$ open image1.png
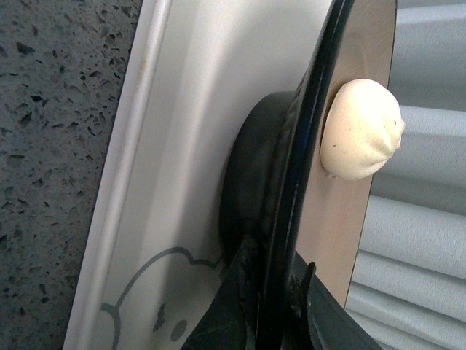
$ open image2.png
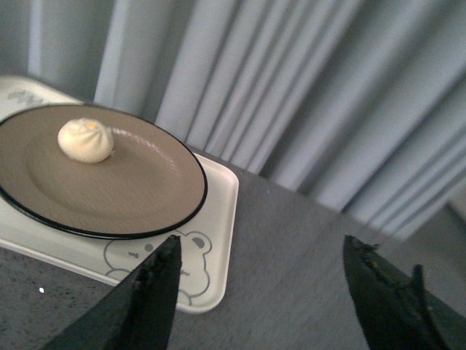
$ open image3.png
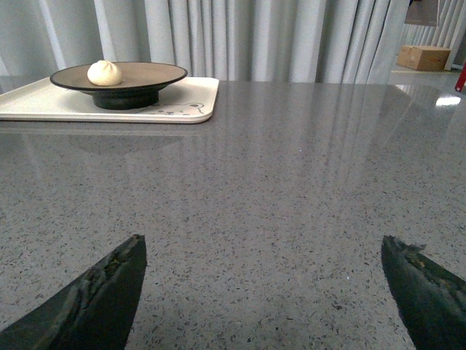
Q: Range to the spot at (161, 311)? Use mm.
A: Approx. 170mm.
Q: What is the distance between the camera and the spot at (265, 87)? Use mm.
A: Approx. 656mm.
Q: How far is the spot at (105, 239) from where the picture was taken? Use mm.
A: Approx. 220mm.
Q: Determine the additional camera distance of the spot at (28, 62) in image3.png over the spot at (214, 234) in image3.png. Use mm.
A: Approx. 501mm.
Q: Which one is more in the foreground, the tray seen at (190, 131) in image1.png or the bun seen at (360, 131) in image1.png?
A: The tray.
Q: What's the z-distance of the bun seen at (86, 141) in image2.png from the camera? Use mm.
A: Approx. 317mm.
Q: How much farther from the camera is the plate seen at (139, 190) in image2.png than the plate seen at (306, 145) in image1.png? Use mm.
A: 286mm.
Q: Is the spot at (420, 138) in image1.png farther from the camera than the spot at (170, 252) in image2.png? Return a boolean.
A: True
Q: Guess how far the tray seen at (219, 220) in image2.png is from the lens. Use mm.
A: Approx. 404mm.
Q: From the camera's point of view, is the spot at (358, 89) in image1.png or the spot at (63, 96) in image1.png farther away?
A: The spot at (358, 89) in image1.png.
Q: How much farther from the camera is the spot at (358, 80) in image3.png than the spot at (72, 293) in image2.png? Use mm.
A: 454mm.
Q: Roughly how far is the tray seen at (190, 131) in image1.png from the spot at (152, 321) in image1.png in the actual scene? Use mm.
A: Approx. 73mm.
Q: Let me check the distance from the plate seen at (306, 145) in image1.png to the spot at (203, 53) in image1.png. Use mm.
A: Approx. 61mm.
